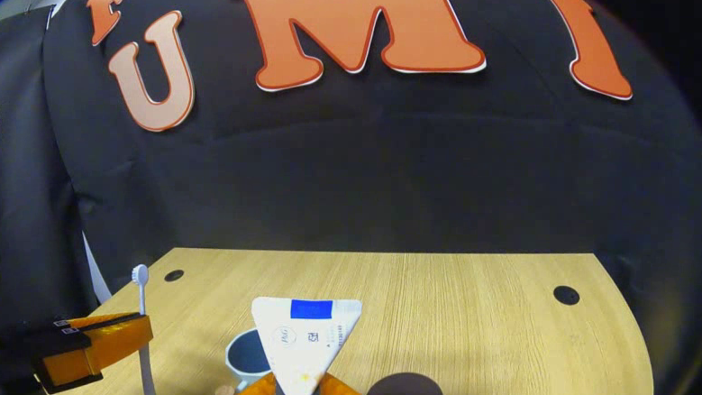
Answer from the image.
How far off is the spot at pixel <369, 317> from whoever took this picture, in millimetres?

Estimated at 364 millimetres.

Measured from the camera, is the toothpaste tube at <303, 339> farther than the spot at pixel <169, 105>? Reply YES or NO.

NO

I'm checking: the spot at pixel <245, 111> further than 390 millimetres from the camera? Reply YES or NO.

YES

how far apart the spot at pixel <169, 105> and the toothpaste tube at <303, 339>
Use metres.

I get 0.63 metres.

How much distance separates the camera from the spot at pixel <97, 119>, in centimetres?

It's 53 centimetres away.

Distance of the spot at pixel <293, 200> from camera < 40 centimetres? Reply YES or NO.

NO

